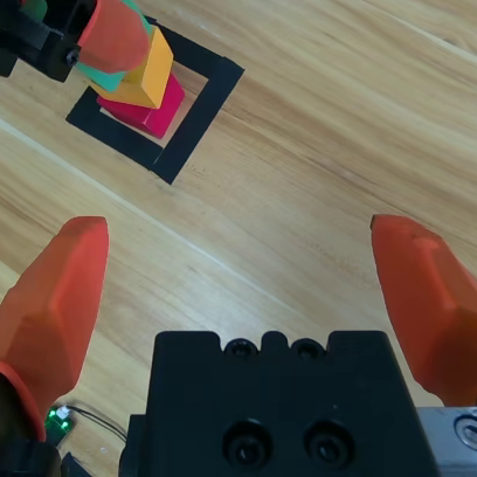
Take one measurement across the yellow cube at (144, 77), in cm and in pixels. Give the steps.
Actual size ≈ 4.6 cm
Edges: (118, 102), (171, 52)
Size in the image = √((171 - 118)² + (102 - 52)²) = 73 px
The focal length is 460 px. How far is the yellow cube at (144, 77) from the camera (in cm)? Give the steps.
Distance from the camera = focal length · actual size / size in the image = 460 · 4.6 / 73 = 29.0 cm
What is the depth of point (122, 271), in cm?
33.5
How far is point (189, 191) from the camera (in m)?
0.336
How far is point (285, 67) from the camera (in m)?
0.337
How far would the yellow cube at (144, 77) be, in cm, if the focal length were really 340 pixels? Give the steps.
Distance from the camera = focal length · actual size / size in the image = 340 · 4.6 / 73 = 21.4 cm
